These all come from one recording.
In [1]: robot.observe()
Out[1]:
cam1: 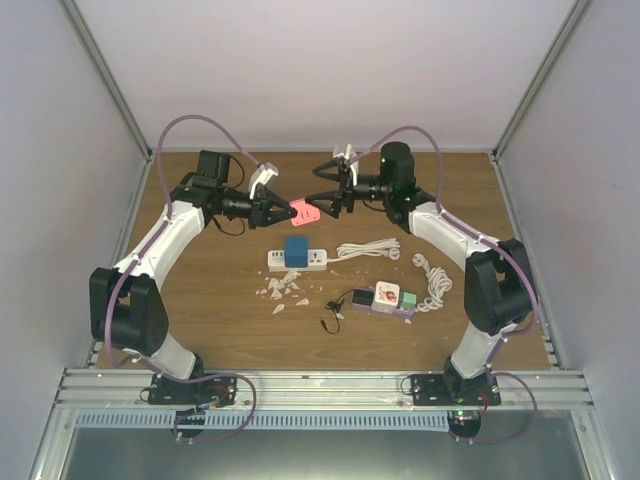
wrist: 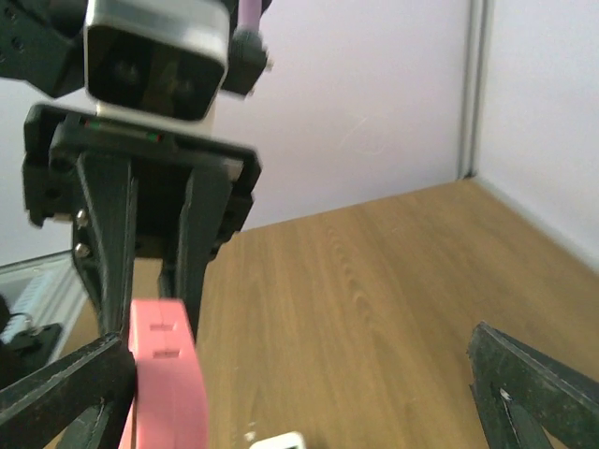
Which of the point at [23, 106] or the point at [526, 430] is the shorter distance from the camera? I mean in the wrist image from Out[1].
The closer one is the point at [526, 430].
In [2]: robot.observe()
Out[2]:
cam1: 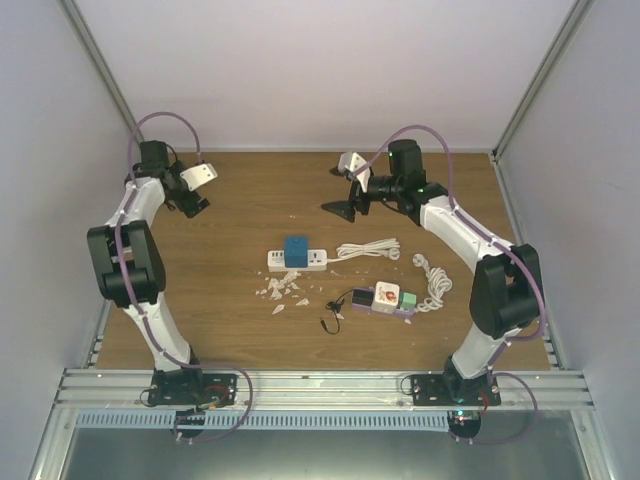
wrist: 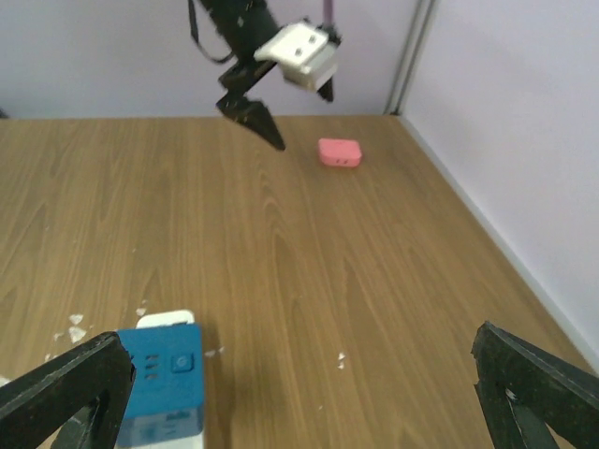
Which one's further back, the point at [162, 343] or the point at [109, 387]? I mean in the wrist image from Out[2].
The more distant is the point at [162, 343].
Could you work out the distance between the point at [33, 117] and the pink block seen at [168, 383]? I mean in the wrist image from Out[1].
Straight line: 12.1 cm.
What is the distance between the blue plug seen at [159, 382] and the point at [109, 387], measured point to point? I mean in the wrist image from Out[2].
Around 16.5 cm, point to point.
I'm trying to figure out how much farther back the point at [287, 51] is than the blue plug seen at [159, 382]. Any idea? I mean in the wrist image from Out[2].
Looks like 10.1 cm.
